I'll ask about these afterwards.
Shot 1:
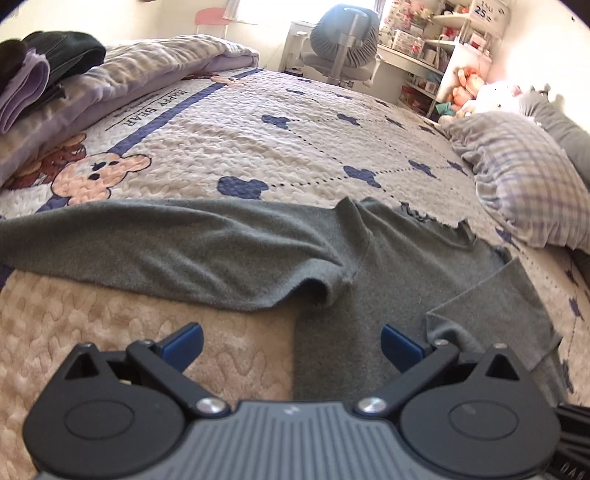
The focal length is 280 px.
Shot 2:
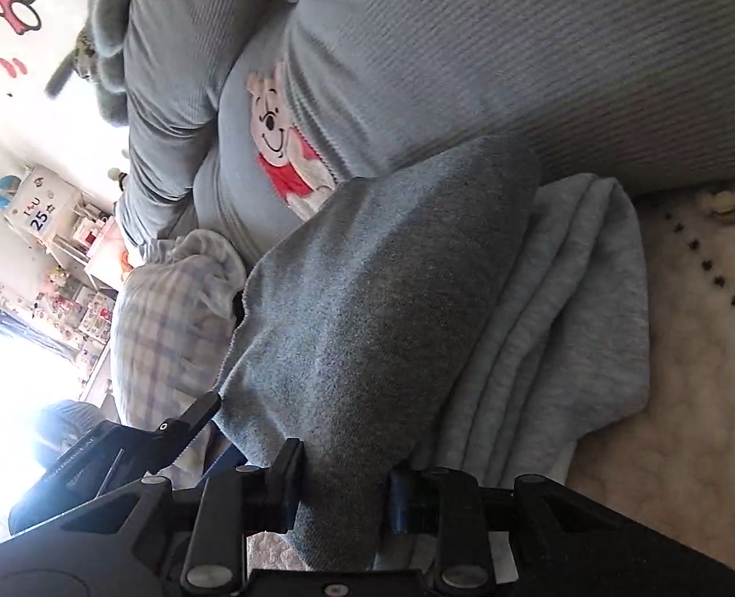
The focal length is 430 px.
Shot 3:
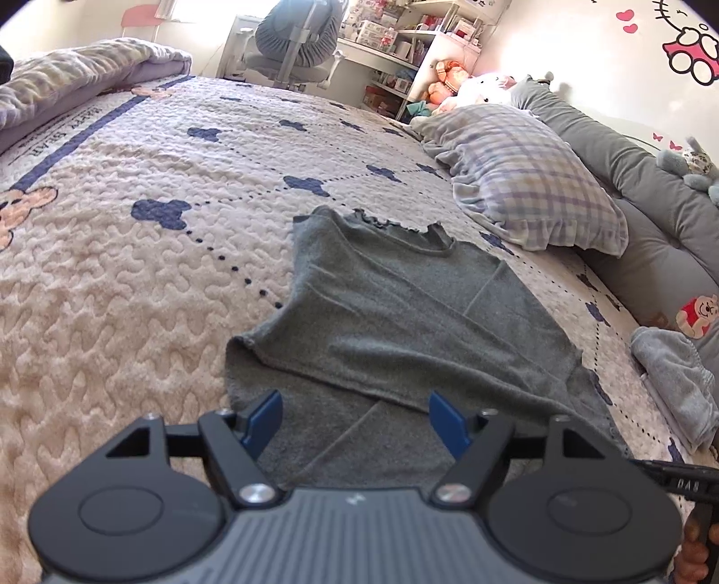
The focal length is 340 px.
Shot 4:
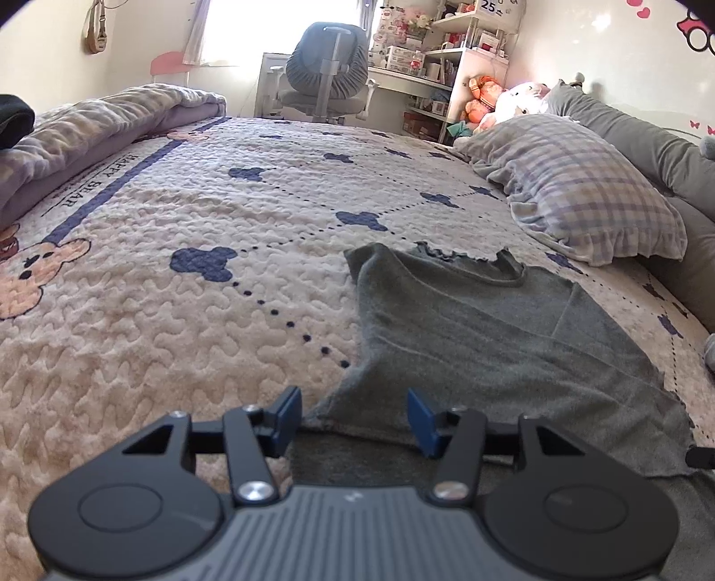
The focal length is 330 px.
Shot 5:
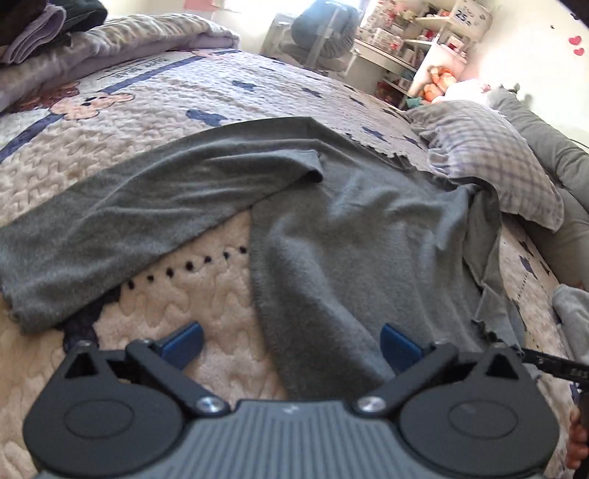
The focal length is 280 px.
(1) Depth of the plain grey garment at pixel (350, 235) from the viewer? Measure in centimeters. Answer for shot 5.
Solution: 24 cm
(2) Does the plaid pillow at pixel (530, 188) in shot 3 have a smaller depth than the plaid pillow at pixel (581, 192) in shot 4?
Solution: no
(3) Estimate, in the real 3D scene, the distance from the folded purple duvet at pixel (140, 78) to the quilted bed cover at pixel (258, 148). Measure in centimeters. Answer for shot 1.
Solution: 32 cm
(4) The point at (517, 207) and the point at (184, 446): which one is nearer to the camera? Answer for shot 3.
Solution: the point at (184, 446)
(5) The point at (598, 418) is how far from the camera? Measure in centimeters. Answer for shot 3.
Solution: 28 cm
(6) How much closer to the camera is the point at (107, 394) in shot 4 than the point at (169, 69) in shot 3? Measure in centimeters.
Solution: 55 cm
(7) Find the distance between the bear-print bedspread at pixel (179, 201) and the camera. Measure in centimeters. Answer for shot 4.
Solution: 35 cm
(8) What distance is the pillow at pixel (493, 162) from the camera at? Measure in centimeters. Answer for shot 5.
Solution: 52 cm
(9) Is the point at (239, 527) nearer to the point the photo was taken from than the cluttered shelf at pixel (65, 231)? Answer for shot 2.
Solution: yes
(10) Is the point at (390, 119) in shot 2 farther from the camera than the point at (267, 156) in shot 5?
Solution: no
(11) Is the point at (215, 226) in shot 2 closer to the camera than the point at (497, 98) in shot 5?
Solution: yes
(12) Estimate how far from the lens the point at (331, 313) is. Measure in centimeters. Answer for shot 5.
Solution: 16 cm
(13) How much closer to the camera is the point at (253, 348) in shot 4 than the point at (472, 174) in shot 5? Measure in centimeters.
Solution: 33 cm
